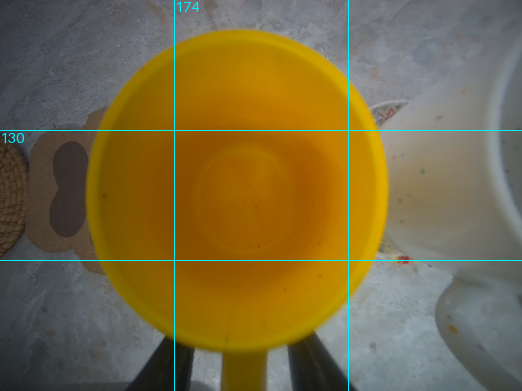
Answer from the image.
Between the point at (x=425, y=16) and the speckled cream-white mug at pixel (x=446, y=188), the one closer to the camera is the speckled cream-white mug at pixel (x=446, y=188).
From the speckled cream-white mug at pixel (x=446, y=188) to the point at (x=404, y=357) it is 5.3 inches.
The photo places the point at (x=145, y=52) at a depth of 6.7 inches.
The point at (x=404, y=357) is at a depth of 6.2 inches.
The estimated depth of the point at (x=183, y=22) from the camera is 6.8 inches.
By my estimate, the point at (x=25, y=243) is 6.2 inches from the camera.
